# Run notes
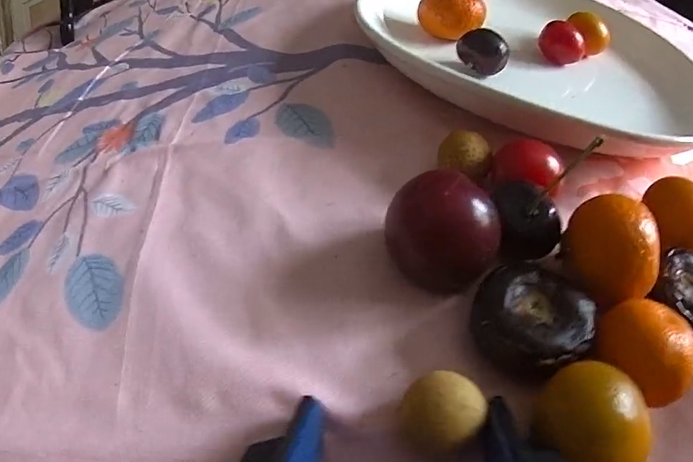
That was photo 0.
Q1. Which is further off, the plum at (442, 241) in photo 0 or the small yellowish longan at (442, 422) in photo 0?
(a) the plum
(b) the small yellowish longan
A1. a

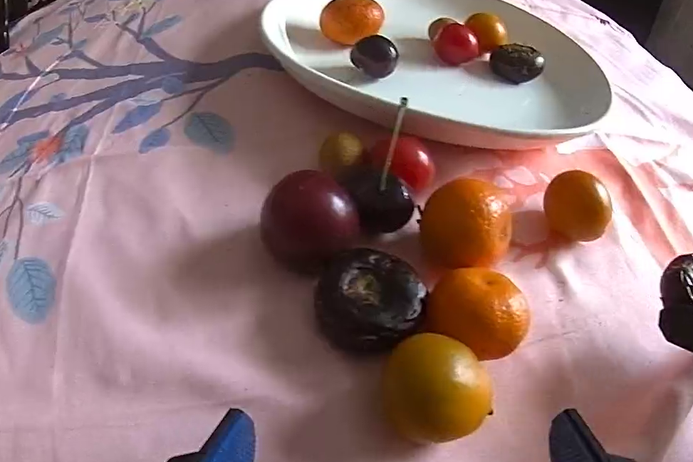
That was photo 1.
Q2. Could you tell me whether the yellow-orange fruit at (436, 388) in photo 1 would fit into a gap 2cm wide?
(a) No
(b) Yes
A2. a

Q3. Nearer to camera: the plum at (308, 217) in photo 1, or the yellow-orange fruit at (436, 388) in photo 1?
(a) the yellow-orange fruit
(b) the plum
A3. a

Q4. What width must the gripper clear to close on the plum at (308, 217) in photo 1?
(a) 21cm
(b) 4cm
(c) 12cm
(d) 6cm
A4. b

